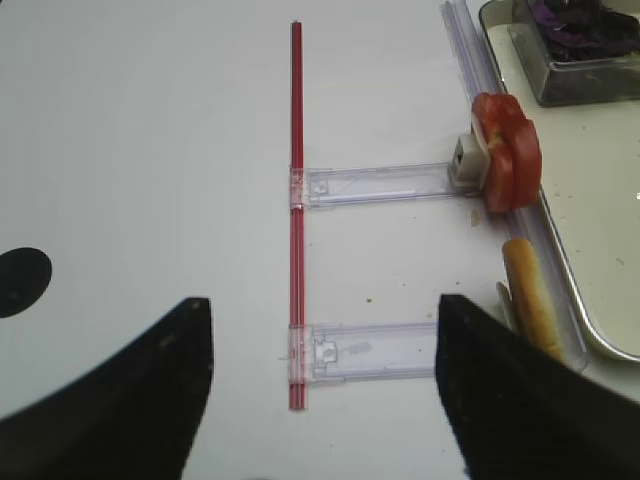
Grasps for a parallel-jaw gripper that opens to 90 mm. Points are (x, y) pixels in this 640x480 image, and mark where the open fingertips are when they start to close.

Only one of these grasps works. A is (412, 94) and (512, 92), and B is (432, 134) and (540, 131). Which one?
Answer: B

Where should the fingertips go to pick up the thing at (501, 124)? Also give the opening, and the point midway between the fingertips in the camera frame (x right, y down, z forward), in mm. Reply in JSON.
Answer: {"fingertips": [[440, 131], [559, 173]], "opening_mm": 90, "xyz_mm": [130, -48, 363]}

